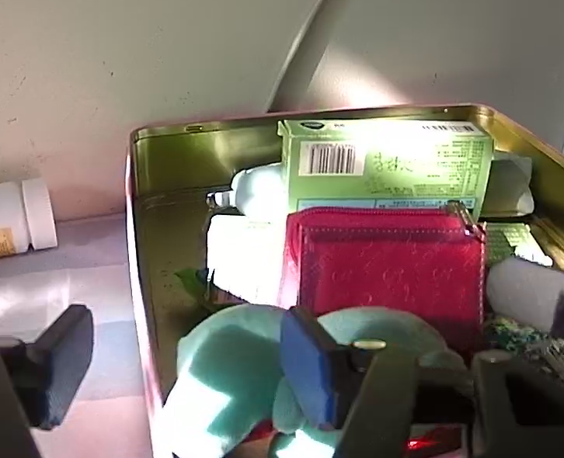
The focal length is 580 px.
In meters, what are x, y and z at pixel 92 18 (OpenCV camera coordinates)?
(-0.122, -0.139, 0.349)

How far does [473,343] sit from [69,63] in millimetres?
304

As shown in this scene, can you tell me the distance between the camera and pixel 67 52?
1.166 ft

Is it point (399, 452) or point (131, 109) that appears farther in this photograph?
point (131, 109)

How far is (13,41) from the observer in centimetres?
33.6

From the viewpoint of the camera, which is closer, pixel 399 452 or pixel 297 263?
pixel 399 452

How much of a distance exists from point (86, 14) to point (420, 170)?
0.234 m

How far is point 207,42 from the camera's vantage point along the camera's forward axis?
0.389 m

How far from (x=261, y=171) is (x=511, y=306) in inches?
9.24

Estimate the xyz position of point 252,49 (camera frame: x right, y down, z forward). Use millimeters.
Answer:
(-19, -130, 405)

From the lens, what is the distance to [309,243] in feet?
0.854

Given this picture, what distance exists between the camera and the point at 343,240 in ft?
0.859

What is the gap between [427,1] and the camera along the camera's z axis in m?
0.437

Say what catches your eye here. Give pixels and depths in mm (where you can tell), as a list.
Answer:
- teal plush toy (238,383)
- green carton (385,166): 319 mm
- pink zip purse (385,273): 265 mm

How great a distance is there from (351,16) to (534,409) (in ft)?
1.260

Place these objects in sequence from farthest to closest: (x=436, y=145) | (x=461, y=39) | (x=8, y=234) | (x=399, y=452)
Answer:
(x=461, y=39) → (x=8, y=234) → (x=436, y=145) → (x=399, y=452)

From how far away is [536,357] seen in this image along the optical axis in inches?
10.99

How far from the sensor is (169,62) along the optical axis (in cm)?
38.8
